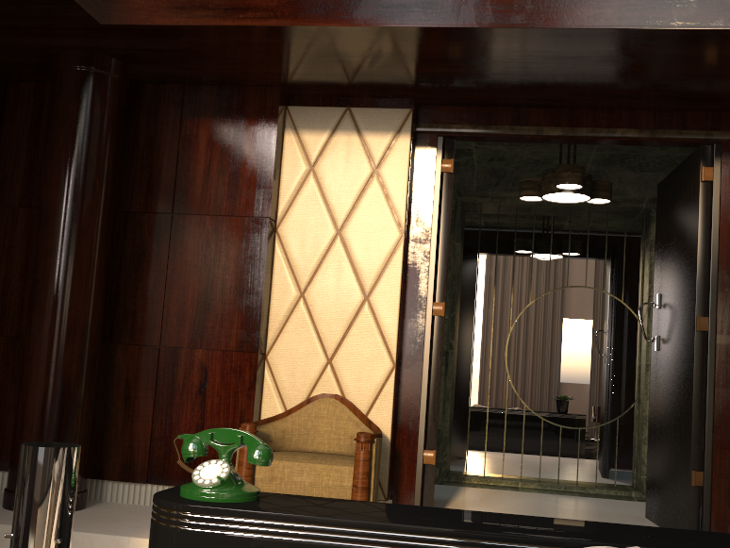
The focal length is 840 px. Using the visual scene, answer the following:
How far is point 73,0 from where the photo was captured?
10.2 feet

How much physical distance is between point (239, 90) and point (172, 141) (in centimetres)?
39

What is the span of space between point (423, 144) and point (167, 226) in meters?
1.25

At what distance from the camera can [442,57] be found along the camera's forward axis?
337cm

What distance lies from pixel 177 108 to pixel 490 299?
8.37ft

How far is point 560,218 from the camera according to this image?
18.3ft

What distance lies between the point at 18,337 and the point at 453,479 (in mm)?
2740

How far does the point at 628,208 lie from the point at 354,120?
2.31 metres

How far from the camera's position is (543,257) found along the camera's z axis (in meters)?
5.55

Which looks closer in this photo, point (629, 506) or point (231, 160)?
point (231, 160)

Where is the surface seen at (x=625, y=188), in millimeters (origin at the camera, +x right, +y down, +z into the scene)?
(1634, -537, 5207)

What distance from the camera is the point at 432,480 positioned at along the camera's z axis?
377 cm

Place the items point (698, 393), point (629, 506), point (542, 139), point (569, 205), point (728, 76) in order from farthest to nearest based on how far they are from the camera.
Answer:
point (569, 205)
point (629, 506)
point (542, 139)
point (698, 393)
point (728, 76)

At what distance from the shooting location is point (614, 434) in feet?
17.5

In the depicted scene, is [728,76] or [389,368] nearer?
[728,76]

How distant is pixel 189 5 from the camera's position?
3.27m

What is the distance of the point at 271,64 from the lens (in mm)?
3599

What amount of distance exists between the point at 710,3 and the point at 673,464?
2.07 meters

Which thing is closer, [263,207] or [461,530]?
[461,530]

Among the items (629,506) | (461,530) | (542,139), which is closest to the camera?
(461,530)

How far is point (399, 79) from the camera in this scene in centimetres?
366

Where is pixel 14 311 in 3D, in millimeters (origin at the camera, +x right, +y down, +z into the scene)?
(-1621, 176, 3921)

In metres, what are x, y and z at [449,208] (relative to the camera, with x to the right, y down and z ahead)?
(0.40, -0.31, 3.93)
